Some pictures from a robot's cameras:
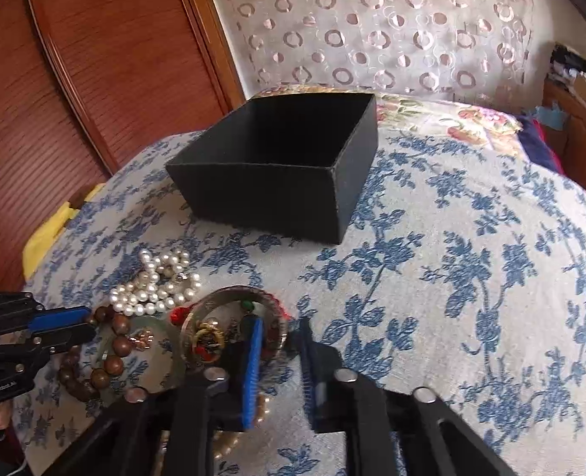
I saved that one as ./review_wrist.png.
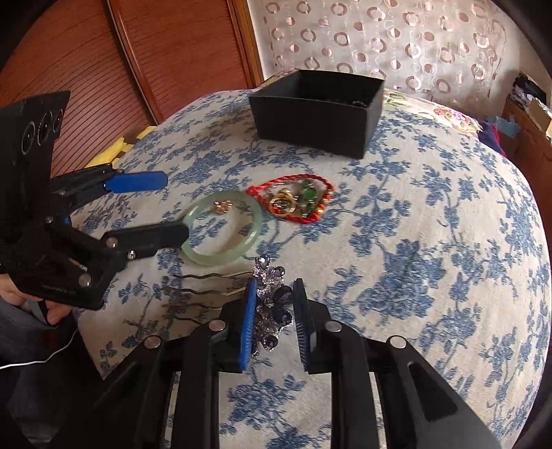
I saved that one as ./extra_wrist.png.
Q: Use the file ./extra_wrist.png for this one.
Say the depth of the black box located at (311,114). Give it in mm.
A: 178 mm
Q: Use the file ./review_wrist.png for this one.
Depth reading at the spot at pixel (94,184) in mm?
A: 723 mm
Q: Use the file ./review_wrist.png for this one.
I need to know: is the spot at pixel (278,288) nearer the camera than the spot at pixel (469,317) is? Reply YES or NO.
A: NO
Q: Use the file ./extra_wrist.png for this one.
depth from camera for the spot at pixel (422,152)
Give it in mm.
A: 189 mm
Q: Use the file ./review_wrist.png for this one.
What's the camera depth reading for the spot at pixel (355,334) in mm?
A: 121 mm
